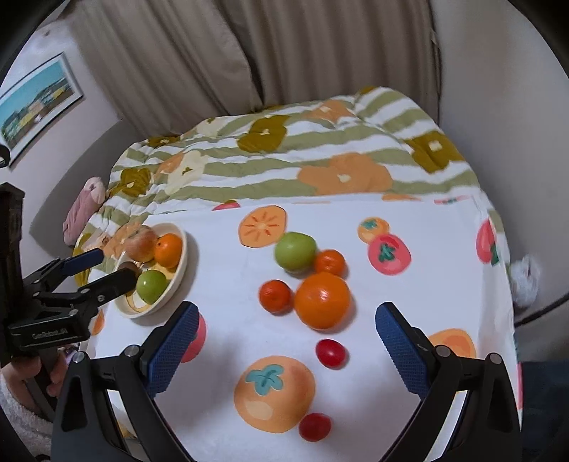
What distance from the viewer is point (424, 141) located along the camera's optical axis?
0.615m

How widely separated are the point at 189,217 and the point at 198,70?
114.6 centimetres

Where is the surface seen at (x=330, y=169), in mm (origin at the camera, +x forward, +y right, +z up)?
(655, 147, 234)

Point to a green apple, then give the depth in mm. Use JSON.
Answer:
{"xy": [296, 251], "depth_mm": 255}

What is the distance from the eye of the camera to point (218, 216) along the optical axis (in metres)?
0.394

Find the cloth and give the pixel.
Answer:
[411, 318]

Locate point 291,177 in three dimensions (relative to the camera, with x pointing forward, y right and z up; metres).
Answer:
(0.676, 0.023, 0.208)

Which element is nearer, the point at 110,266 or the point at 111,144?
the point at 110,266

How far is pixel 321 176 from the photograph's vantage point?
0.647 m

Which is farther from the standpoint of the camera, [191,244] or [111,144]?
[111,144]

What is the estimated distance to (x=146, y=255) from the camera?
0.342m

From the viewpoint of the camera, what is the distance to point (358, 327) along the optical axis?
225mm

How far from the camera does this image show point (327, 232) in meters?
0.311

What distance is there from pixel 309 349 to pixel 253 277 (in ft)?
0.413

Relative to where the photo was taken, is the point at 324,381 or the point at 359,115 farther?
the point at 359,115

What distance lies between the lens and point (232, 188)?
30.22 inches

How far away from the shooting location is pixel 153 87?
39.47 inches

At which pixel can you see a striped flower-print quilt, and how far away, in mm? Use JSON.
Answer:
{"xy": [285, 160], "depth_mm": 754}

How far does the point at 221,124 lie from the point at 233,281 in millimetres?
1104

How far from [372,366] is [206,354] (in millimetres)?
206
